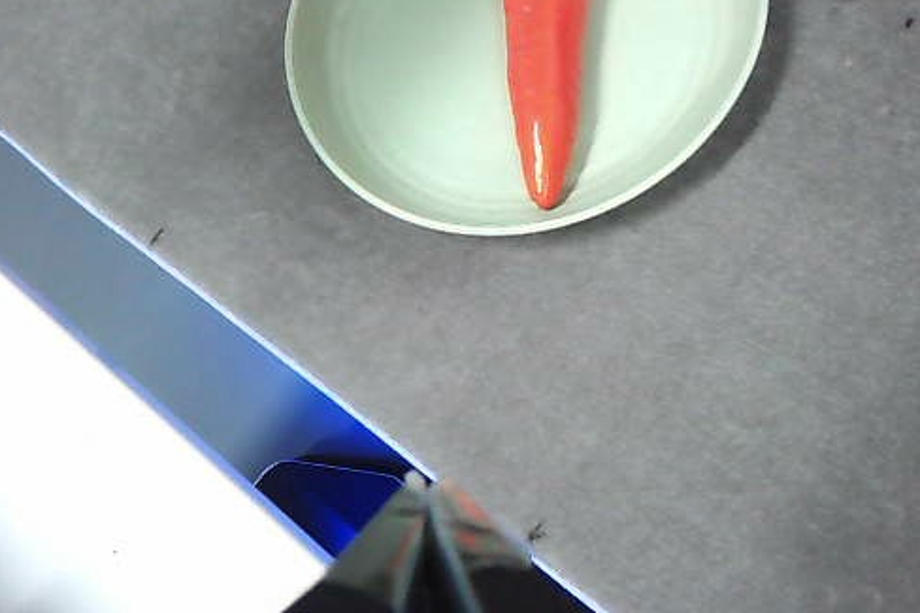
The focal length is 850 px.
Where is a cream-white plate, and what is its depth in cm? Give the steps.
Position in the image: (396, 57)
Opposite edges: (287, 61), (753, 61)
Apparent size = 753 − 287 = 466 px
Real size ≈ 19.3 cm
Distance = focal length × real size / apparent size = 850 × 19.3 / 466 = 35.2 cm
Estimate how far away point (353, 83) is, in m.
0.392
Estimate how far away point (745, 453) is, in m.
0.308
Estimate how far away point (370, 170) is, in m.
0.366
